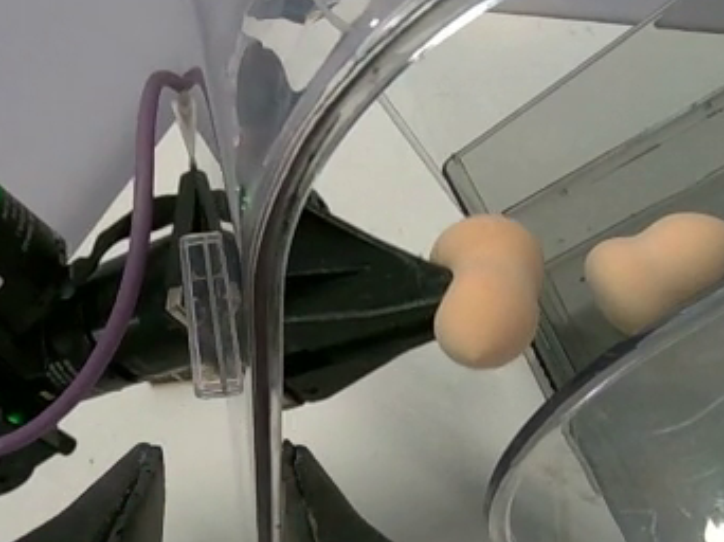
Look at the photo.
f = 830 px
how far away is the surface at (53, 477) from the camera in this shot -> About 67.7 cm from the camera.
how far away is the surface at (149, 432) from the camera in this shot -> About 64.6 cm from the camera.
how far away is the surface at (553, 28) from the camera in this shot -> About 65.4 cm from the camera.
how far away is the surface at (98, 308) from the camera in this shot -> About 34.0 cm from the camera.
